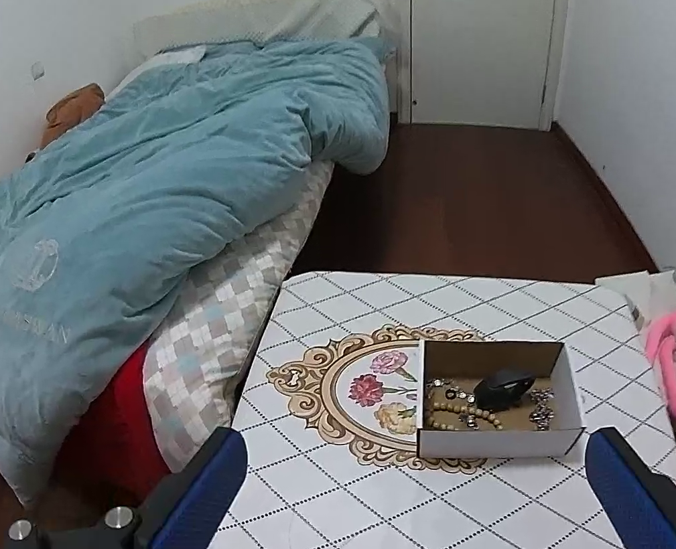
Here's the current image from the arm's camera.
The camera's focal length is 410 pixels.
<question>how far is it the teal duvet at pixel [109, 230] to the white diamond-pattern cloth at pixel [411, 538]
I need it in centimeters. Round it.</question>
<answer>55 cm</answer>
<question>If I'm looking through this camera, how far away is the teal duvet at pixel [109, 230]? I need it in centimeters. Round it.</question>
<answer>53 cm</answer>
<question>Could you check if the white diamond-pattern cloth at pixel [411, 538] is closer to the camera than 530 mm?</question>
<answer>Yes</answer>
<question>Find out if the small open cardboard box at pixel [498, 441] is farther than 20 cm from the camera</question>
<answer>Yes</answer>
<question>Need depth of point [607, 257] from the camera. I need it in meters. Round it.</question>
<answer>1.29 m</answer>
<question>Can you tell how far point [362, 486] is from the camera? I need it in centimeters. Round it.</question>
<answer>41 cm</answer>
